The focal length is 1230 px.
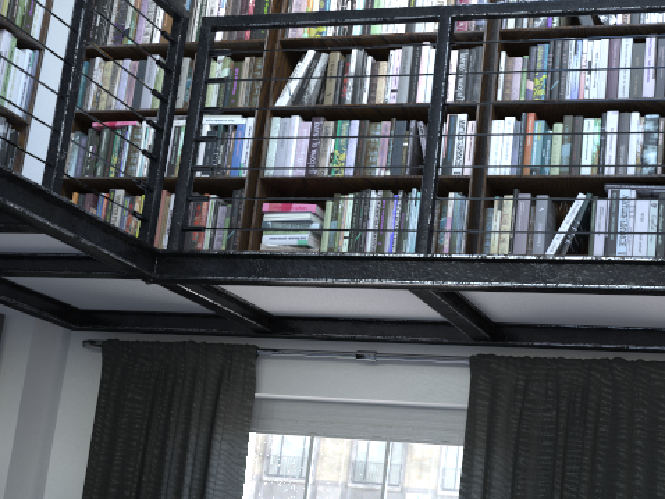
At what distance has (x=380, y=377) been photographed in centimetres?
468

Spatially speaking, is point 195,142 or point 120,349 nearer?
point 195,142

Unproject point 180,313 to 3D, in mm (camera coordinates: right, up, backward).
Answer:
(-601, -256, -4984)

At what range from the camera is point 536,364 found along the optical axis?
4354mm

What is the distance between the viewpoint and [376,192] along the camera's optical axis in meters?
4.63

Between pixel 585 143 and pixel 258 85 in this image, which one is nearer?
pixel 585 143

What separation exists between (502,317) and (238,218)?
1106 mm

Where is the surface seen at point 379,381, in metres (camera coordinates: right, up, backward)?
(0.18, -0.50, -4.67)

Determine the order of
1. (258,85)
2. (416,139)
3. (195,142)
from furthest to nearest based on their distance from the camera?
(258,85) → (416,139) → (195,142)

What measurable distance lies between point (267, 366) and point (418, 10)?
1.61 m

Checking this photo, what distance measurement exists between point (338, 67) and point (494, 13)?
1.05 meters

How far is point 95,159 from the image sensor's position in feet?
16.7

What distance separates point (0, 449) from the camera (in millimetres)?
4917

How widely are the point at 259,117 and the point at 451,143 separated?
0.81m

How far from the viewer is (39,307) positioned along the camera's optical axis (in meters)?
4.96

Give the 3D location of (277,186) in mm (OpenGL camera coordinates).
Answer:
(-210, 243, -4856)

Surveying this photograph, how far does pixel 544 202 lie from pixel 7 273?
1861mm

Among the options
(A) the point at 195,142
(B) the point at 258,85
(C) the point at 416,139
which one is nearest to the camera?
(A) the point at 195,142

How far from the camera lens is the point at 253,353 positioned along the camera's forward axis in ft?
15.7

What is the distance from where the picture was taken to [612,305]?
3993 mm

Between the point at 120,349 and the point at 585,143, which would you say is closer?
the point at 585,143

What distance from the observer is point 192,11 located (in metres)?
5.14

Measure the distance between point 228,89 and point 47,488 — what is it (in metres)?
1.76
